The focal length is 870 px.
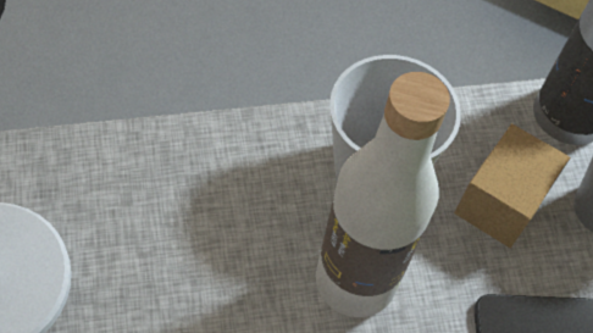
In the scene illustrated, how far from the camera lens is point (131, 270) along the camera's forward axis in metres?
0.628

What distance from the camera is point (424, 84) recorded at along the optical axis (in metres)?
0.444

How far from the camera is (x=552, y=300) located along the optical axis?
2.076 ft

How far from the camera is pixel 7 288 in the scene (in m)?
0.599

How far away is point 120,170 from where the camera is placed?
0.670 metres

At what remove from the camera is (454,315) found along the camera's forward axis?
0.630m

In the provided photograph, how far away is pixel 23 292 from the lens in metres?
0.599

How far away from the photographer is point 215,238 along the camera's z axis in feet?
2.121

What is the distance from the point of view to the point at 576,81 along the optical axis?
656mm
